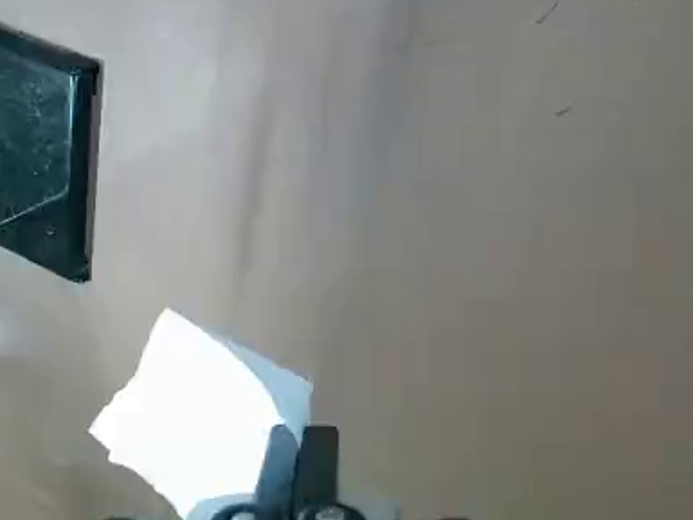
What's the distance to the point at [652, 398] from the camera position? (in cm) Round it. I'd say 46 cm.
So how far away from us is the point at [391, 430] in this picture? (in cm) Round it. It's 57 cm away.
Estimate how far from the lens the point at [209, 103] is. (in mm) 500 mm, roughly.
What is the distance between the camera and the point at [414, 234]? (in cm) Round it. About 48 cm from the camera.
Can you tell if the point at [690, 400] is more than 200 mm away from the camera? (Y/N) Y
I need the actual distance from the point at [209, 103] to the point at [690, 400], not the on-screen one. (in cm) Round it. My estimate is 38 cm.
